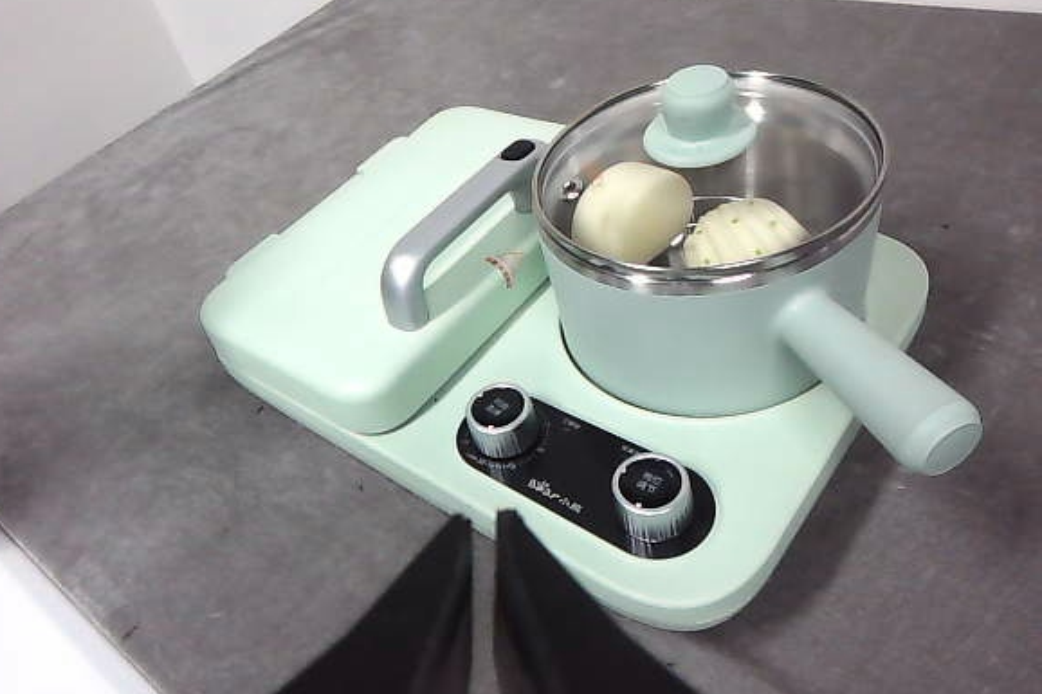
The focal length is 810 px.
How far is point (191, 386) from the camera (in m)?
0.576
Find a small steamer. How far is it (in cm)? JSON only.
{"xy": [711, 303], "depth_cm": 33.8}
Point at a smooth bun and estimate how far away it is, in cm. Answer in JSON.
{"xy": [631, 210], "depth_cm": 41.3}
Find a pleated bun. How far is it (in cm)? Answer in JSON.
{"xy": [747, 235], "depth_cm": 37.6}
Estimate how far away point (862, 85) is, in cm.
64.5
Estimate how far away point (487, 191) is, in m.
0.438
